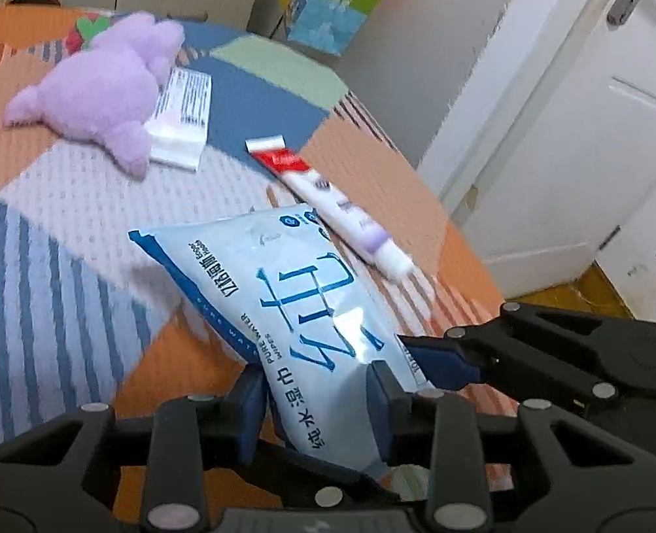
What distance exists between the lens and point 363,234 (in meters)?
0.283

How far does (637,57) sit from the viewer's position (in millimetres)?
688

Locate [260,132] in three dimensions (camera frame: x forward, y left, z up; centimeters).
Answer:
(34.1, 4.8, 9.7)

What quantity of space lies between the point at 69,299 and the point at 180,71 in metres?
0.189

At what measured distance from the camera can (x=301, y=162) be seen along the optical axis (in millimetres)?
326

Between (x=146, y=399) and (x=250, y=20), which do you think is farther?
(x=250, y=20)

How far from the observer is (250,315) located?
0.154 m

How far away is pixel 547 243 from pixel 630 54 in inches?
22.87

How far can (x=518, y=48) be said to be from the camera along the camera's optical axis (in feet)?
2.021

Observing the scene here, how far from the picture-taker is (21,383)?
17.2cm

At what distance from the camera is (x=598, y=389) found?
0.129m

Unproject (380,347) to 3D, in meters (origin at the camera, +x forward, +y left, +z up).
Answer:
(0.162, -0.018, -0.027)

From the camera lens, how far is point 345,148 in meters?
0.371

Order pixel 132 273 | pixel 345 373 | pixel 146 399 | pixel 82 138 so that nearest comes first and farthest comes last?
1. pixel 345 373
2. pixel 146 399
3. pixel 132 273
4. pixel 82 138

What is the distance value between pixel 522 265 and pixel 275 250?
1139 mm

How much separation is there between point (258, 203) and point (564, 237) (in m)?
1.125

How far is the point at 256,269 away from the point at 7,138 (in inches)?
8.26

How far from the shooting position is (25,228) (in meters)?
0.217

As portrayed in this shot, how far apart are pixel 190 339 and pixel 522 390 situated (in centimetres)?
14.6

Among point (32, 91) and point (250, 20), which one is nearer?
point (32, 91)

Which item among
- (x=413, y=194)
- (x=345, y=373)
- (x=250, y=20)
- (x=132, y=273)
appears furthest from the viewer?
(x=250, y=20)

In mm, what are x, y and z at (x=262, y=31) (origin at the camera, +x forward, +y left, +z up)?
(1117, 161, 589)

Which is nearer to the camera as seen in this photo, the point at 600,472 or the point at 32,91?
the point at 600,472
